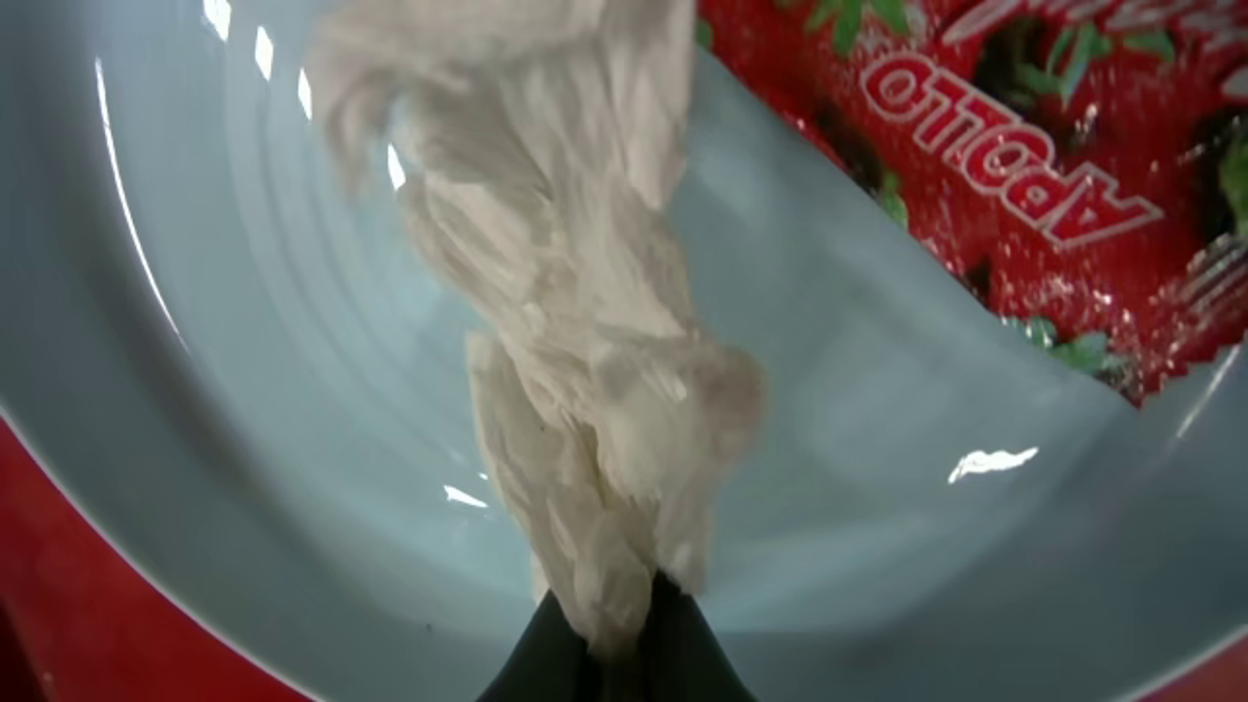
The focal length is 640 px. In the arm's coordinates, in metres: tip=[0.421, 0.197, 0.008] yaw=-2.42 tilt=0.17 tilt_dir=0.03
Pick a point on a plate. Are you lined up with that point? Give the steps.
Plate: at (981, 545)
Spot straight below the gripper: (624, 547)
Gap right in the picture ≈ 0.053 m
Gap up in the picture ≈ 0.006 m
Picture right, in the arm's axes = (cos(yaw), sin(yaw)) = (cos(-2.42), sin(-2.42)) = (-0.751, -0.661)
Picture up, in the arm's axes = (-sin(yaw), cos(yaw)) = (0.661, -0.751)
Move = gap right · picture right + gap up · picture up = 0.053 · (-0.751, -0.661) + 0.006 · (0.661, -0.751) = (-0.036, -0.040) m
Goal = tip + move = (0.421, 0.197) + (-0.036, -0.040) = (0.385, 0.157) m
Distance to move = √((-0.036)² + (-0.040)²) = 0.054 m
Lined up (within 0.02 m)? 0.054 ≥ 0.02, so no
